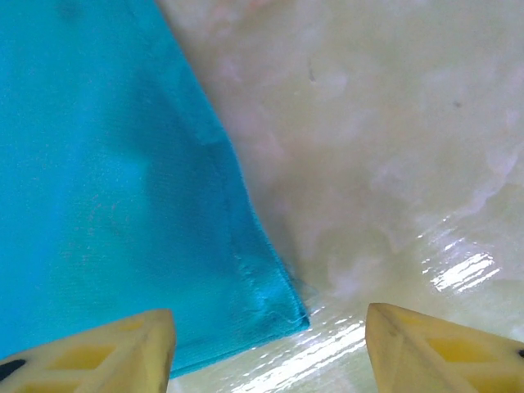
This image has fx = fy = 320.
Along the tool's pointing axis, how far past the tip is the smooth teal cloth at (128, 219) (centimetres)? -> 3.7 centimetres
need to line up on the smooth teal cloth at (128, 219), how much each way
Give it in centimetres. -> 5.4 centimetres left and 1.4 centimetres up
